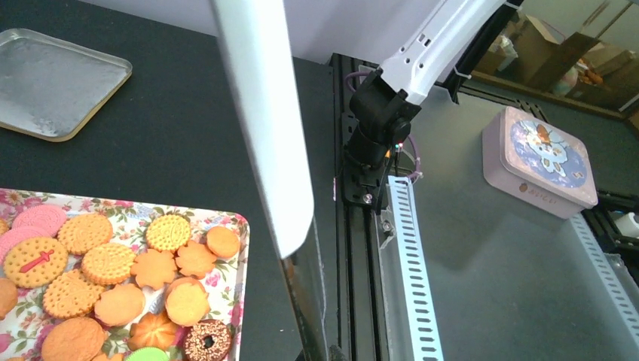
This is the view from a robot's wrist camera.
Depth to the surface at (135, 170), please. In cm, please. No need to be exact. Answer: Around 42 cm
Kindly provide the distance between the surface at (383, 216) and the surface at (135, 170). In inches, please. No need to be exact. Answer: Around 14 in
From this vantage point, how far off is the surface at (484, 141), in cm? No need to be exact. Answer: Around 68 cm
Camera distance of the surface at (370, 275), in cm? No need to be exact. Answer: Around 43 cm
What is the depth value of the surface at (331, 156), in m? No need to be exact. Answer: Around 0.53 m
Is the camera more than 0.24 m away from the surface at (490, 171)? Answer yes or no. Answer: Yes
